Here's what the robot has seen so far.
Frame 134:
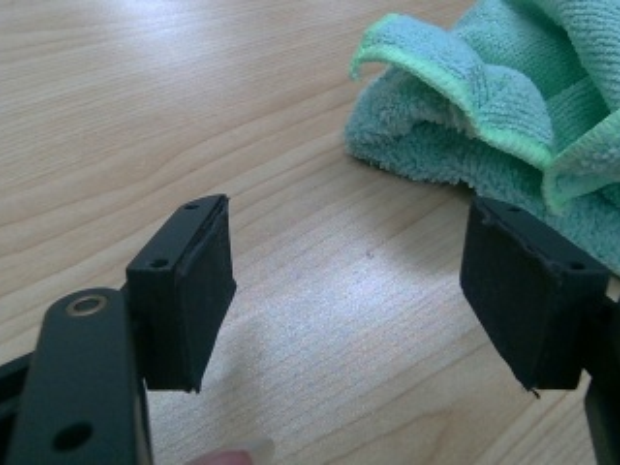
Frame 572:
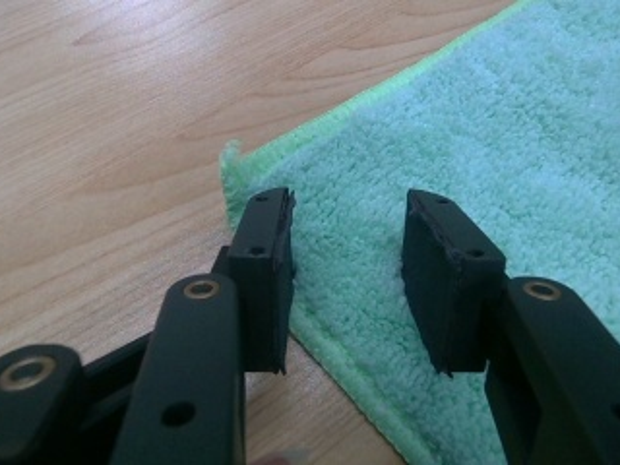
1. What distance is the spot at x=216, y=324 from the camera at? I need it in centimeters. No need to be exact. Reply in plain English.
The camera depth at the spot at x=216, y=324 is 7 cm.
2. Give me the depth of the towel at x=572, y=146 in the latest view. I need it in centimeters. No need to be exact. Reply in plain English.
From the lens, the towel at x=572, y=146 in the latest view is about 12 cm away.
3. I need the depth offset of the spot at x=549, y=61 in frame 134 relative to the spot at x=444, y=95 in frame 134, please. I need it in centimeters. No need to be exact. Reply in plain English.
The depth of the spot at x=549, y=61 in frame 134 minus the depth of the spot at x=444, y=95 in frame 134 comes out to 2 cm.
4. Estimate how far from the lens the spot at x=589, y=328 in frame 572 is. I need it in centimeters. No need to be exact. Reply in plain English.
Looking through the camera, the spot at x=589, y=328 in frame 572 is about 6 cm away.
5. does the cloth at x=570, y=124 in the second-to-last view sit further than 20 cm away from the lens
No
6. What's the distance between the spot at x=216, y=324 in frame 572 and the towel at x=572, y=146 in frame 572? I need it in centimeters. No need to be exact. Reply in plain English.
The segment joining the spot at x=216, y=324 in frame 572 and the towel at x=572, y=146 in frame 572 has a length of 11 cm.
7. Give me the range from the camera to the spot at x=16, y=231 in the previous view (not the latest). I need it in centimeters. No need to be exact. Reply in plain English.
Seen from the camera, the spot at x=16, y=231 in the previous view (not the latest) lies at a depth of 15 cm.
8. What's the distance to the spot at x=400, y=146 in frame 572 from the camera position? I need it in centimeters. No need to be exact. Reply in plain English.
From where the picture was taken, the spot at x=400, y=146 in frame 572 is about 12 cm away.
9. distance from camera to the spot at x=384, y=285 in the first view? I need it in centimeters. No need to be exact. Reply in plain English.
The distance between the lens and the spot at x=384, y=285 in the first view is 14 cm.
